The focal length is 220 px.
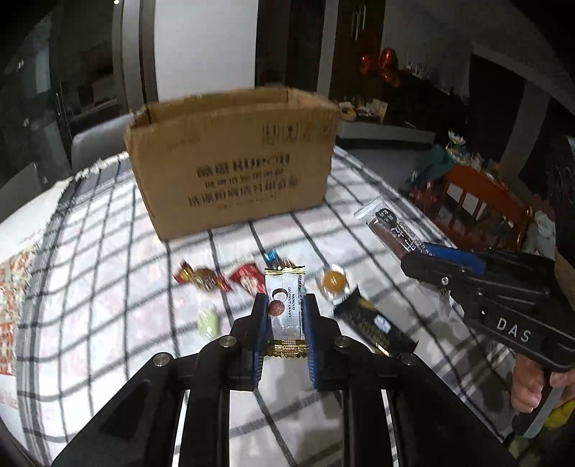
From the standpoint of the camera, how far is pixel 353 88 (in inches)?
79.32

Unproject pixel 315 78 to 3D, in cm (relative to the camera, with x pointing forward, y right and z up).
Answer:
(213.5, 37.5, 203.6)

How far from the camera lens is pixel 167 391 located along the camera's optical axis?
0.175 ft

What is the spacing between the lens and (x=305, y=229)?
0.286 m

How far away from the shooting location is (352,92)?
204.0 centimetres

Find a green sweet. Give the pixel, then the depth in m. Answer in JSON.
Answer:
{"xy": [208, 322], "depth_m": 0.183}

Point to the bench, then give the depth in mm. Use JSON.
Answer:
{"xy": [108, 287], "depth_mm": 201}

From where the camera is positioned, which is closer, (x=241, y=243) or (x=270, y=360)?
(x=270, y=360)

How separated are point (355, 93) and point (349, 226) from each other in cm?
259.6

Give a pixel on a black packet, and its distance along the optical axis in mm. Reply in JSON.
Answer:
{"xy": [373, 325], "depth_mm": 189}

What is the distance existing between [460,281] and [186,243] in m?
0.275

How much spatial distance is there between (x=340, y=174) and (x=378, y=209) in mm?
261

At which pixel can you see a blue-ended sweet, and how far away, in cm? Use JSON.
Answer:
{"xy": [274, 259], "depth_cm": 23.4}

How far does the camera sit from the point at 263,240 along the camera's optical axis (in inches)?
10.61

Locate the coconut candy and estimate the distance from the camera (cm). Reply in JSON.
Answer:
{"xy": [286, 305], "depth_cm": 11.8}

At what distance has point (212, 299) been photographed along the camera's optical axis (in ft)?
0.688

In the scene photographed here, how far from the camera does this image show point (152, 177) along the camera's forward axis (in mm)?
186

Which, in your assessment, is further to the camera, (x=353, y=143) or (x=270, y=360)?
(x=353, y=143)

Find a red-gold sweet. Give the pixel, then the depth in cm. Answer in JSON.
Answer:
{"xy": [201, 278], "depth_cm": 20.8}

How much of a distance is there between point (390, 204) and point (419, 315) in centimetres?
20.4

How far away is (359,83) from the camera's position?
1.969 meters

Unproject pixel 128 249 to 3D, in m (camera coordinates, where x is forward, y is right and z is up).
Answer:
(0.244, -0.211, -0.006)

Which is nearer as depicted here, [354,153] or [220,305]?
[220,305]
